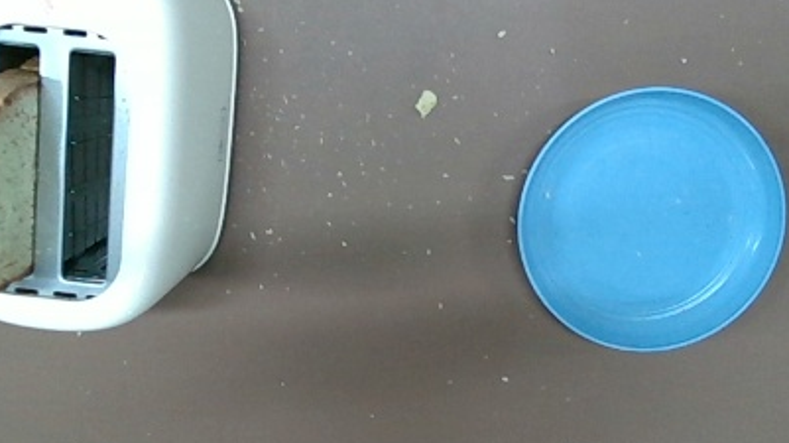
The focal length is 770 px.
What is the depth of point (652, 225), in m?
0.576
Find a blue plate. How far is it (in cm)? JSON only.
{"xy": [652, 207], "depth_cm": 57.5}
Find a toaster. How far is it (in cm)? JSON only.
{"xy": [128, 30], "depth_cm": 40.4}
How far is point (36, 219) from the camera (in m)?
0.422
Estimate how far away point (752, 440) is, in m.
0.607
